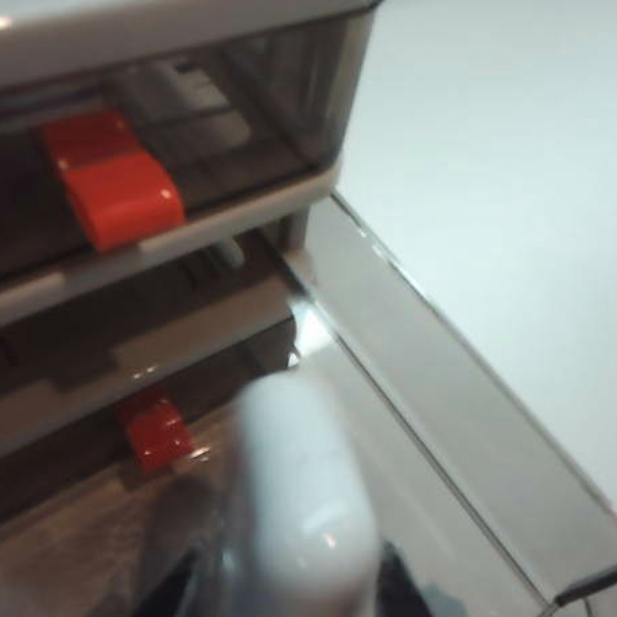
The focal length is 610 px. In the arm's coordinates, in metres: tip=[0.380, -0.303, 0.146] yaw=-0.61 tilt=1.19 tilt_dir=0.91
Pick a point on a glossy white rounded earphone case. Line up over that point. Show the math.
Glossy white rounded earphone case: pixel (298, 519)
Spot straight below the gripper: (291, 569)
Offset right in the image ≈ 0.000 m
Offset up in the image ≈ 0.002 m
Image right, in the arm's axes = (cos(yaw), sin(yaw)) = (cos(-0.61), sin(-0.61)) = (0.820, -0.573)
Image up, in the arm's axes = (-sin(yaw), cos(yaw)) = (0.573, 0.820)
Move = offset right × image right + offset up × image up = 0.000 × (0.820, -0.573) + 0.002 × (0.573, 0.820) = (0.001, 0.002) m
Target = tip + move = (0.380, -0.303) + (0.001, 0.002) = (0.381, -0.301) m
Length of the move = √(0.001² + 0.002²) = 0.002 m
Lined up already (within 0.02 m)? 0.002 < 0.02, so yes
